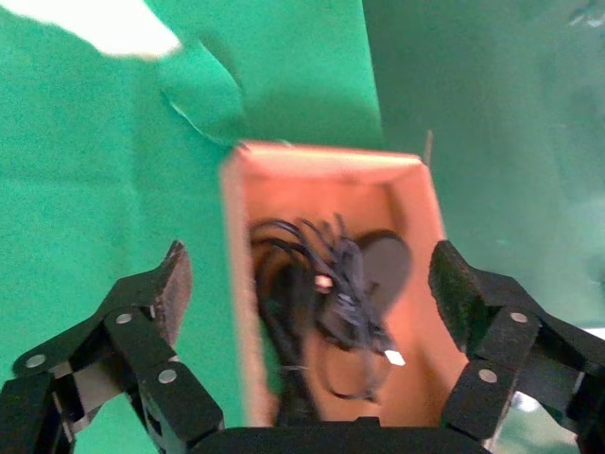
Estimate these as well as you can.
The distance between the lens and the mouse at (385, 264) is 38 cm.
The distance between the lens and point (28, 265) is 25 cm.
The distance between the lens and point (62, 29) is 30 cm.
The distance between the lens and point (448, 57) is 188 cm.
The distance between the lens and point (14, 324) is 24 cm.
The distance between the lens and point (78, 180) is 28 cm.
